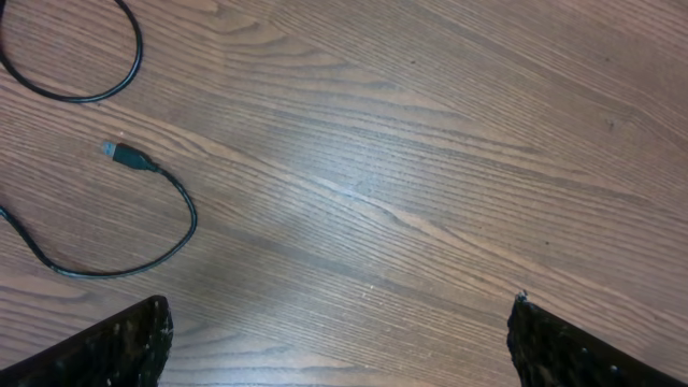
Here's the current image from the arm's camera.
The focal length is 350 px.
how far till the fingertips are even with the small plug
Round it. Roughly 21 cm.
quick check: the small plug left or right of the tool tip Left.
